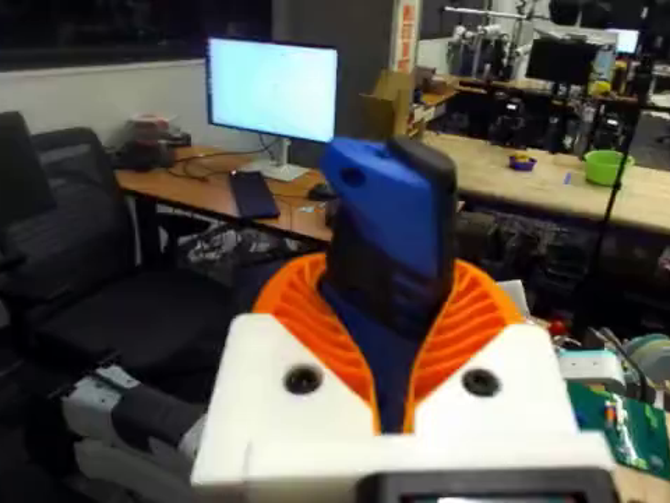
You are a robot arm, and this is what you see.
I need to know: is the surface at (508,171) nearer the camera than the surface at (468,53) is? Yes.
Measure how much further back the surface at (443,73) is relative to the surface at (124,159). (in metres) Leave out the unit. 2.92
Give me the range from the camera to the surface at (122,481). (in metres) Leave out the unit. 0.58
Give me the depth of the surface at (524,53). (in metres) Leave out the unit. 5.18
